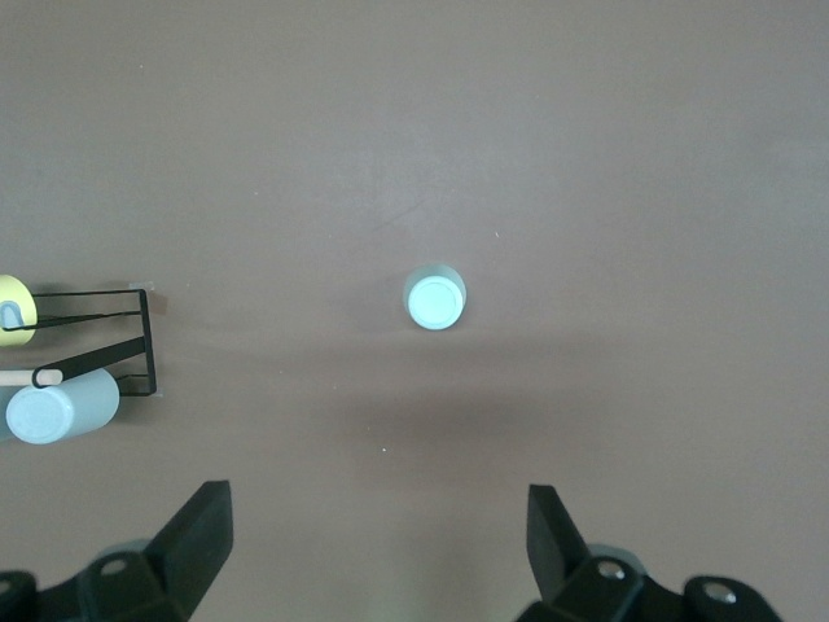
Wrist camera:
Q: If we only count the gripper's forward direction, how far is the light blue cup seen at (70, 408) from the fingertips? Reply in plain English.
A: Moving straight along its axis, the tool tip reaches the level of the light blue cup seen at (70, 408) after 304 millimetres.
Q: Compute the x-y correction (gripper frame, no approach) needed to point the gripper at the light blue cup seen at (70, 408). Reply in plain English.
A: To center the light blue cup seen at (70, 408) on the tool axis, the gripper moves 315 millimetres left and 66 millimetres down.
